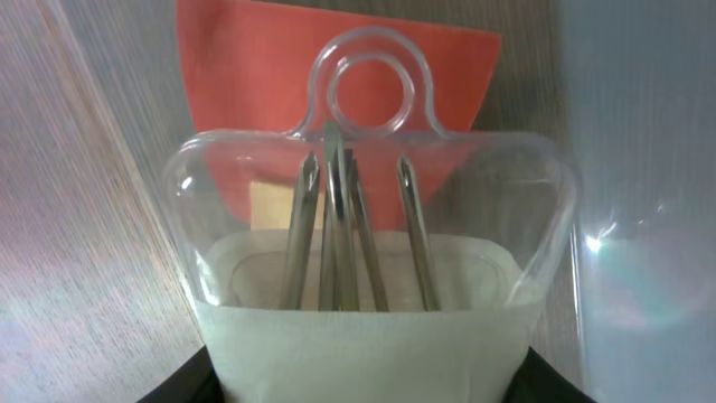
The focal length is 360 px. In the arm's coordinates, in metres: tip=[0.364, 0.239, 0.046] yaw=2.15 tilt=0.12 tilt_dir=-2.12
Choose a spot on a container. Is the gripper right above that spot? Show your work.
Container: pixel (406, 354)
Where the gripper would land: (362, 243)
Offset right in the image ≈ 0.011 m
Offset up in the image ≈ 0.020 m (measured in the arm's xy plane; from this camera angle, the point appears below the landing spot)
Image right, in the arm's axes = (cos(yaw), sin(yaw)) = (cos(2.15), sin(2.15)) = (-0.547, 0.837)
Image up, in the arm's axes = (-sin(yaw), cos(yaw)) = (-0.837, -0.547)
Move = offset right · image right + offset up · image up = 0.011 · (-0.547, 0.837) + 0.020 · (-0.837, -0.547) = (-0.023, -0.002) m
Target = tip + move = (0.364, 0.239) + (-0.023, -0.002) = (0.341, 0.237) m
Distance to move = √((-0.023)² + (-0.002)²) = 0.023 m
Lined up (within 0.02 m)? 0.023 ≥ 0.02, so no
